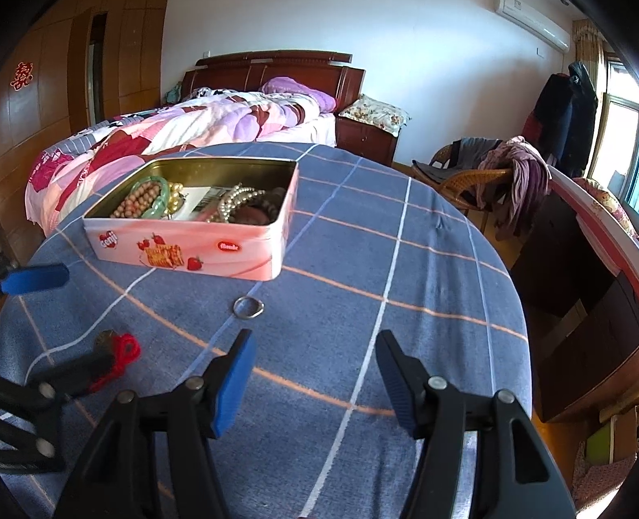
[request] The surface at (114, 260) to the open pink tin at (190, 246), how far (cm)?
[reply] 10
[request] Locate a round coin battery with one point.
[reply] round coin battery not found
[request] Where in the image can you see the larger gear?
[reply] no larger gear visible
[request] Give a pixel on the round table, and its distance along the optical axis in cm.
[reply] (422, 278), 21 centimetres
